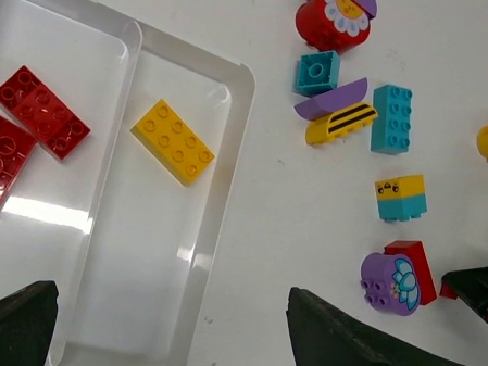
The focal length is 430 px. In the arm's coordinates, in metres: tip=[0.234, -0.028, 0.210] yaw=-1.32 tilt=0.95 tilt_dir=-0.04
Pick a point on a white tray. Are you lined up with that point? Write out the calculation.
White tray: at (236, 112)
Spot straight below the gripper: (87, 270)
Offset right in the image ≈ 0.121 m
Offset up in the image ≈ 0.133 m
Image right, in the arm's axes = (cos(yaw), sin(yaw)) = (cos(-1.32), sin(-1.32)) = (0.248, -0.969)
Image up, in the arm's axes = (-sin(yaw), cos(yaw)) = (0.969, 0.248)
Move = offset right * image right + offset up * image up = 0.121 * (0.248, -0.969) + 0.133 * (0.969, 0.248) = (0.159, -0.084) m
Goal = tip + move = (0.234, -0.028) + (0.159, -0.084) = (0.393, -0.112) m
Length of the move = sqrt(0.159^2 + (-0.084)^2) = 0.180 m
Lined up (within 0.02 m)? 0.180 >= 0.02, so no
